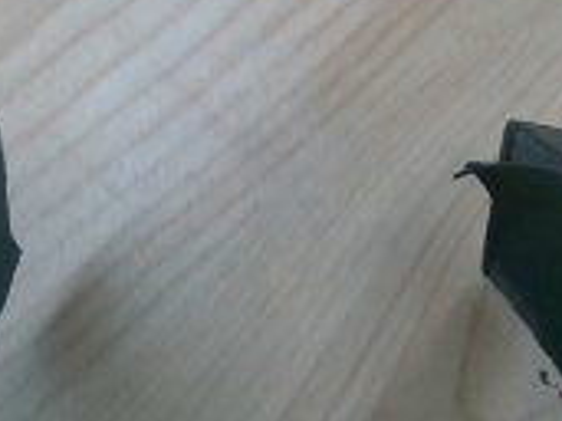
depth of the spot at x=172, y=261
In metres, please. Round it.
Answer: 0.12m
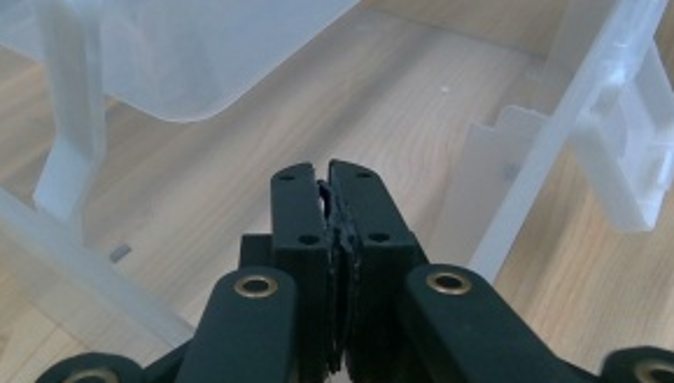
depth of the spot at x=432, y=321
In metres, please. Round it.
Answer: 0.07m
